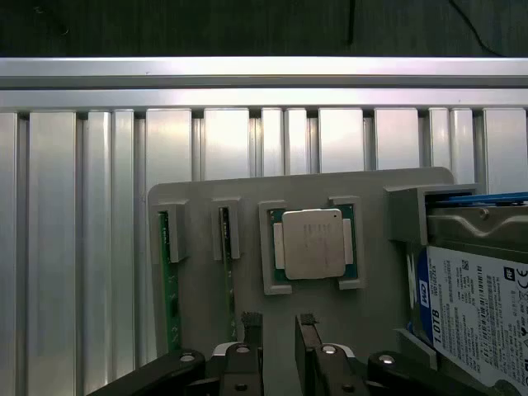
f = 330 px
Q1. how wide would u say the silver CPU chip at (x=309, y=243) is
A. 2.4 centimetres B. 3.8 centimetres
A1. B

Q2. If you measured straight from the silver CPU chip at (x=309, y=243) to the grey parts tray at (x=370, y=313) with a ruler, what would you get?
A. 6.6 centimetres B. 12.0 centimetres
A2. A

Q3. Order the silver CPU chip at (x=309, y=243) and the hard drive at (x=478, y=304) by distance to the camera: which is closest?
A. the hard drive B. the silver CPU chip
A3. A

